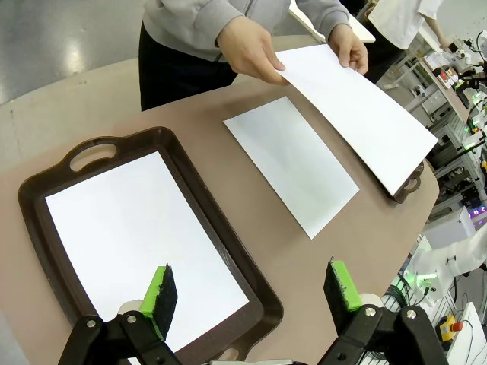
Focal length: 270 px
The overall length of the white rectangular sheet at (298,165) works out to 29 centimeters.
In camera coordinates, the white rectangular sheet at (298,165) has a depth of 58 centimeters.
